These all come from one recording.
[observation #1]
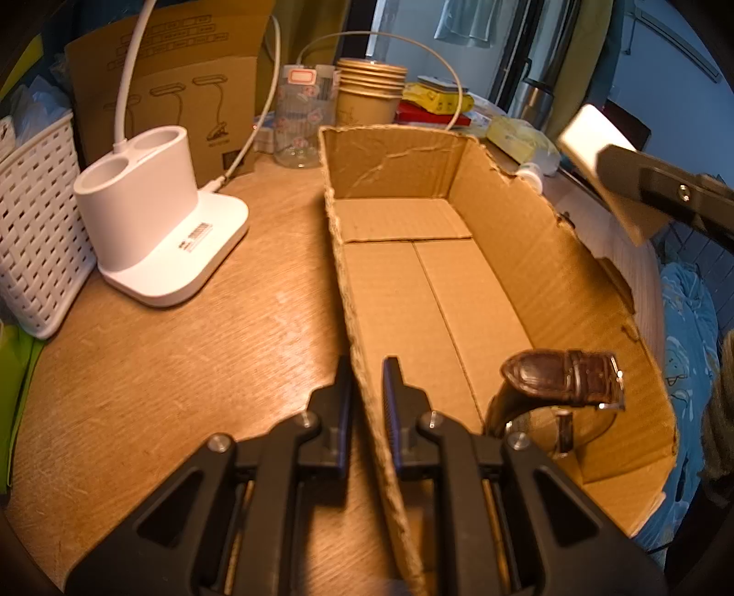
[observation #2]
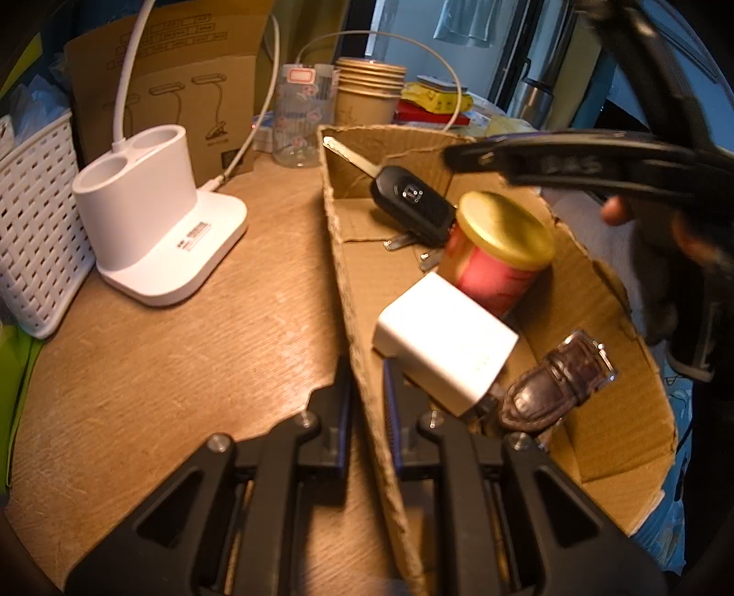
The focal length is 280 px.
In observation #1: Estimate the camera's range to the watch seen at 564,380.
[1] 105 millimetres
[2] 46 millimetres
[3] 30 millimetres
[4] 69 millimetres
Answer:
4
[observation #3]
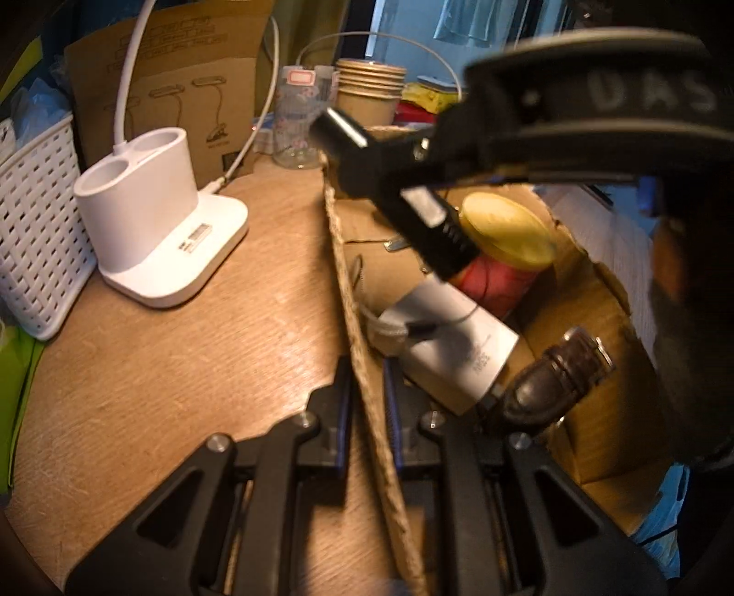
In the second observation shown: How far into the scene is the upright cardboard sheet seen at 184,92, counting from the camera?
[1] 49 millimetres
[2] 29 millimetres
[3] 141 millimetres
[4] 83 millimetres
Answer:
3
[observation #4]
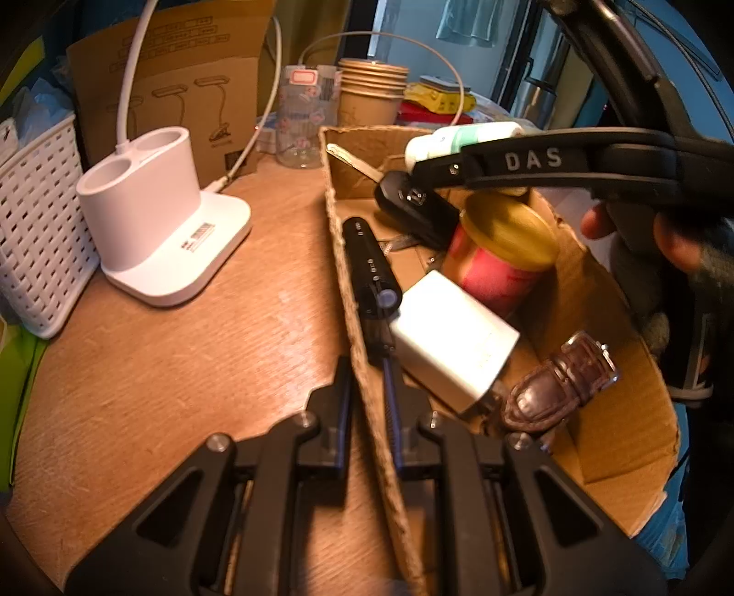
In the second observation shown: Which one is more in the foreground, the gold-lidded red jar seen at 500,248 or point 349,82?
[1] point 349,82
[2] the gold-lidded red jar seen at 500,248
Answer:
2
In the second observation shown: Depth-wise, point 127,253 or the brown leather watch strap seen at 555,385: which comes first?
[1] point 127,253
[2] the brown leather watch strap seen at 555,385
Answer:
2
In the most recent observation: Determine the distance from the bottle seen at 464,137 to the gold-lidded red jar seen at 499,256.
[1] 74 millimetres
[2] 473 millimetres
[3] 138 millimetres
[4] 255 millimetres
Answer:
1
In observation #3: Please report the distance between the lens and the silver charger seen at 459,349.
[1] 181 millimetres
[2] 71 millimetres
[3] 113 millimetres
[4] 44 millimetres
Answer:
3
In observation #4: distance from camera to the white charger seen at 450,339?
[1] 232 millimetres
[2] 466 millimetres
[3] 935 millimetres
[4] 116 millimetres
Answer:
4
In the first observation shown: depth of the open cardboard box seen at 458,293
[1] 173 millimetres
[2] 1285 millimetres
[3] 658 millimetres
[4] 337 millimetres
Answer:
1
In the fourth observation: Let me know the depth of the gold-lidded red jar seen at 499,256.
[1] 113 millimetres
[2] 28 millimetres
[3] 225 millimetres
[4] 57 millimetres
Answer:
1
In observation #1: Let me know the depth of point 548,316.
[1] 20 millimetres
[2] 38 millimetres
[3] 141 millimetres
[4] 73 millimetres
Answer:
3
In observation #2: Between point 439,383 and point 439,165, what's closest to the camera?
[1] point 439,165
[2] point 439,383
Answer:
2
